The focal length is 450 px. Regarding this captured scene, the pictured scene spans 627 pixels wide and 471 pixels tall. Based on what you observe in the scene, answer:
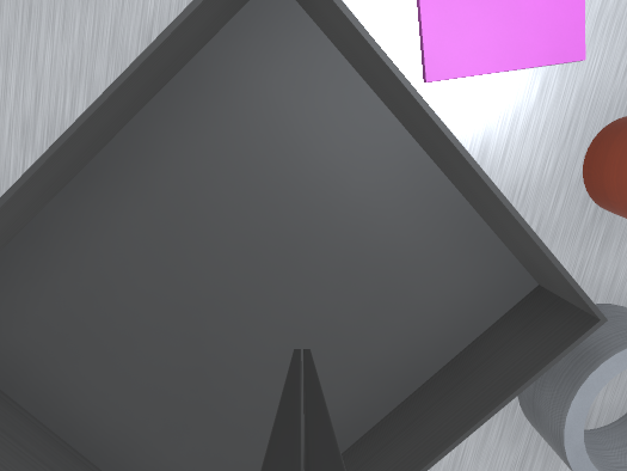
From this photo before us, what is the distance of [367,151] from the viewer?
0.807ft

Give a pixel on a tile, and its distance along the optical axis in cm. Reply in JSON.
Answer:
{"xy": [498, 4], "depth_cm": 23.3}

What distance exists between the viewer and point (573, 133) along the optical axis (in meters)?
0.256

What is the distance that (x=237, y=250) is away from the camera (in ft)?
0.829

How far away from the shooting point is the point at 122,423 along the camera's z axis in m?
0.270

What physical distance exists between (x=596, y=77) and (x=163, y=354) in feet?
0.951

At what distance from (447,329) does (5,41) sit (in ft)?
0.938

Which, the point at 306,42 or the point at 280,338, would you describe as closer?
the point at 306,42

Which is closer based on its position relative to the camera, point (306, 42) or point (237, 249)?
point (306, 42)

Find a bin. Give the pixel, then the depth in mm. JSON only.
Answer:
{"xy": [233, 265], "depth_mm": 254}

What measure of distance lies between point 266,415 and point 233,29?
0.722 ft

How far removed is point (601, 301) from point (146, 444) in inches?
11.42

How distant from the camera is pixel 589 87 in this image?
251mm

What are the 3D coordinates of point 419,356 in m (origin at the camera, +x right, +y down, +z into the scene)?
(0.064, 0.073, 0.276)

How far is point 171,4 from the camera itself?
225 mm

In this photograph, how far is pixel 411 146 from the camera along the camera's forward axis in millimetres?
247

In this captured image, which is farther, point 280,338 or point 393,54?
point 280,338

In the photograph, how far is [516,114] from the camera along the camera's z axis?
251 mm

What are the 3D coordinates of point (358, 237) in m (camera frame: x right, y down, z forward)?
(0.026, 0.001, 0.256)
